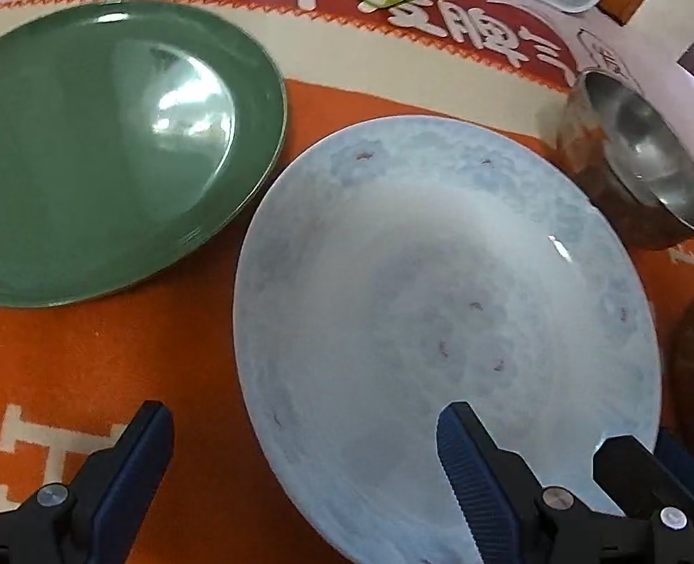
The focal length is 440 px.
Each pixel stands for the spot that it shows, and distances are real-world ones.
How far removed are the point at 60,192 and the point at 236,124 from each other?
7.5cm

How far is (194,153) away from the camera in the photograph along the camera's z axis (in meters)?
0.157

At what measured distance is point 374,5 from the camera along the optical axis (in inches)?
10.09

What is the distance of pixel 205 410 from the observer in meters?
0.126

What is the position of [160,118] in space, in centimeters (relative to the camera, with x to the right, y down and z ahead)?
(-7.6, -6.9, 16.1)

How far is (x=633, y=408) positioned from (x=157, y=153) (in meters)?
0.219

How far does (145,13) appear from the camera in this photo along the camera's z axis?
17.4 centimetres

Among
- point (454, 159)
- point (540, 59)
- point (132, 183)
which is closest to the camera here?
point (132, 183)

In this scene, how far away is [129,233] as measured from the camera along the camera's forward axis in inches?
5.43

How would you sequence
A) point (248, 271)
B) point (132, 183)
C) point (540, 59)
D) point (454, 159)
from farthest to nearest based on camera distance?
point (540, 59)
point (454, 159)
point (132, 183)
point (248, 271)

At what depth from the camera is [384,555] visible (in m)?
0.100

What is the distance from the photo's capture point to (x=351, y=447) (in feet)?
0.418

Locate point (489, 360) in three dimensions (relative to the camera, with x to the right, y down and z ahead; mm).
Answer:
(54, 29, 156)

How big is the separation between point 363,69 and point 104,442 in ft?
0.701

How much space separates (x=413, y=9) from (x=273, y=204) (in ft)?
0.778

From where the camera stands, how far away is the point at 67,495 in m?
0.063

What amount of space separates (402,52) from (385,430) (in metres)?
0.213

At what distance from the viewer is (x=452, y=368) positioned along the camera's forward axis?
5.92 inches

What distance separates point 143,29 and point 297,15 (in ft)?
0.314

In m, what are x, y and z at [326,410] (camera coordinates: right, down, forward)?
(-0.006, 0.039, 0.129)

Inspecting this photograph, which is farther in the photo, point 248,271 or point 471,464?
point 248,271

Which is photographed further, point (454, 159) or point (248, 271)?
point (454, 159)

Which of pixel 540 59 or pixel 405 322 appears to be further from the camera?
pixel 540 59
